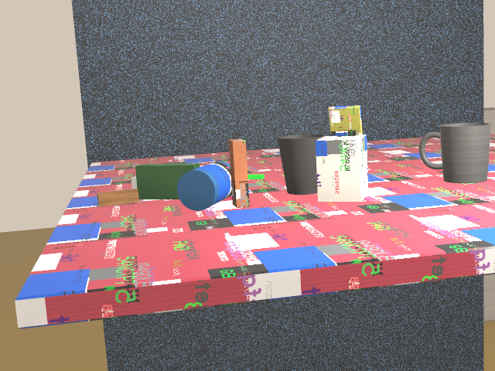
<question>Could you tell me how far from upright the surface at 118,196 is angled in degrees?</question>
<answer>about 0°</answer>
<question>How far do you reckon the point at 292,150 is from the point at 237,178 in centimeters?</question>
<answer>about 12 cm</answer>
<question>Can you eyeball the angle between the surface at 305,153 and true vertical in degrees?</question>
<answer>about 7°</answer>
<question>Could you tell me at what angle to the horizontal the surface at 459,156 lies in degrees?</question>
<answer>about 87°</answer>
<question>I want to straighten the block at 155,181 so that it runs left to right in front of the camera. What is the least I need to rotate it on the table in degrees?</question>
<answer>about 19°</answer>
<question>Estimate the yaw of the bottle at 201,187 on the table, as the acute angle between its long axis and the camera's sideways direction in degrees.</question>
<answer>about 71°</answer>
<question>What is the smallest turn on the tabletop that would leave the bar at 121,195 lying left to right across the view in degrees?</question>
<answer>about 21°</answer>
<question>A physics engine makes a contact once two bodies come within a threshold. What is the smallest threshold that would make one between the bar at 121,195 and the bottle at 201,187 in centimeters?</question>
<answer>about 10 cm</answer>
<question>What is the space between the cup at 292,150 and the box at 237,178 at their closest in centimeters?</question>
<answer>about 8 cm</answer>
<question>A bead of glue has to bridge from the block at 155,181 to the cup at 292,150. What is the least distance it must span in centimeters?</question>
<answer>about 13 cm</answer>
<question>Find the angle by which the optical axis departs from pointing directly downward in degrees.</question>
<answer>about 81°</answer>
